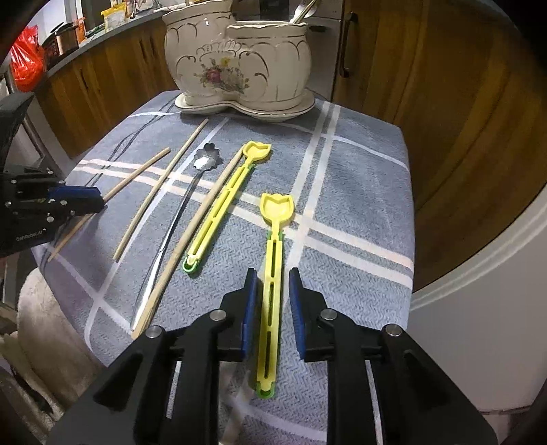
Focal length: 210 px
The photo places the surface at column 131, row 167 at a depth of 19.3 centimeters.
In camera coordinates, the surface at column 266, row 240 has a depth of 14.4 centimeters.
The distance from the camera to the surface at column 276, row 251 is 13.5 centimeters.
Along the camera's viewing axis, the surface at column 159, row 187 is 17.4 centimeters out.
The z-distance from the camera to the surface at column 325, row 292 is 12.3 centimeters.
Measured from the camera, the surface at column 179, row 206 is 16.2 centimeters away.
